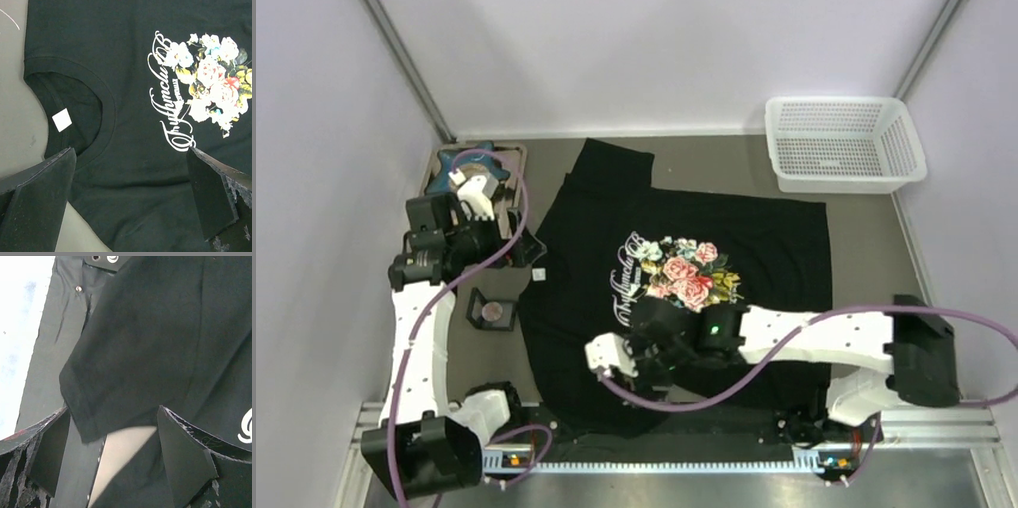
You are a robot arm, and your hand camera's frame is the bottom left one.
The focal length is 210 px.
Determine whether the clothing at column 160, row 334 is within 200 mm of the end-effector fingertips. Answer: yep
